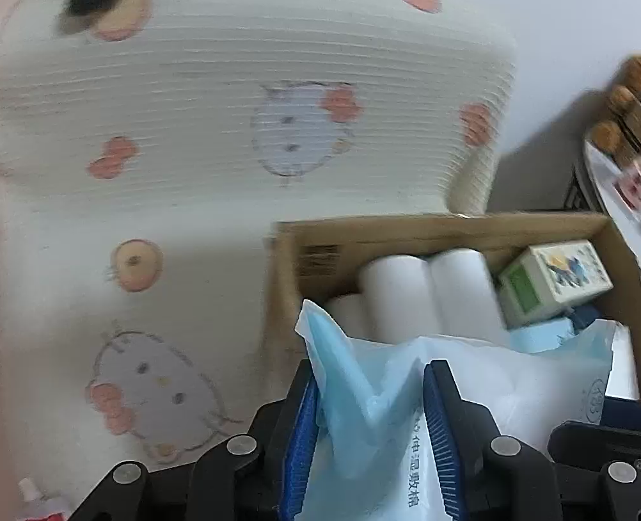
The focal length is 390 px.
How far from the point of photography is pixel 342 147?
395 millimetres

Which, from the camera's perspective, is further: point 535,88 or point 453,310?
point 535,88

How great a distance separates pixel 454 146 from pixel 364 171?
10.7 centimetres

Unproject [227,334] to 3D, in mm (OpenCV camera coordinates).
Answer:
(-87, 67, 351)

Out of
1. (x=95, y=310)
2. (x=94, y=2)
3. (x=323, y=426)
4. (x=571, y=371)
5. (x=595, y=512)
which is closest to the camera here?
(x=595, y=512)

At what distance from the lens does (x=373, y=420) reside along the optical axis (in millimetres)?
104

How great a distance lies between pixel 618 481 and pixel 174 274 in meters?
0.376

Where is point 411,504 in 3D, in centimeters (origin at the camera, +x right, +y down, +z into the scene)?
(2.6, 7.5, 10.2)

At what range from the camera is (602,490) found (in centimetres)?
5.3

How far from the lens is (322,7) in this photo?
0.866 ft

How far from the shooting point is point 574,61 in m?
0.502

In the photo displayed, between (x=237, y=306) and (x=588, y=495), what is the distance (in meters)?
0.338

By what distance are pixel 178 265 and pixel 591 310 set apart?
381 mm

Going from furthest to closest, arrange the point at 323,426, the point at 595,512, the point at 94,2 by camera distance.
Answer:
the point at 94,2 > the point at 323,426 > the point at 595,512

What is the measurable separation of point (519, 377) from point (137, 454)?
0.997ft

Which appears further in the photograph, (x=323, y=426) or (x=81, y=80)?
(x=81, y=80)

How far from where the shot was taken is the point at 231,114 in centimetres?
32.4

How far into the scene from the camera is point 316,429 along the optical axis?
105 mm

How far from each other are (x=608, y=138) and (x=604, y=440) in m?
0.673

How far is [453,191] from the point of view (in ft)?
1.534

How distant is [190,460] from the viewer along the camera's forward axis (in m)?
0.289

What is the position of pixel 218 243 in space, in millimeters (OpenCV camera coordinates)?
(-105, -18, 394)

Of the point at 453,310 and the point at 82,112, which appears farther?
the point at 82,112
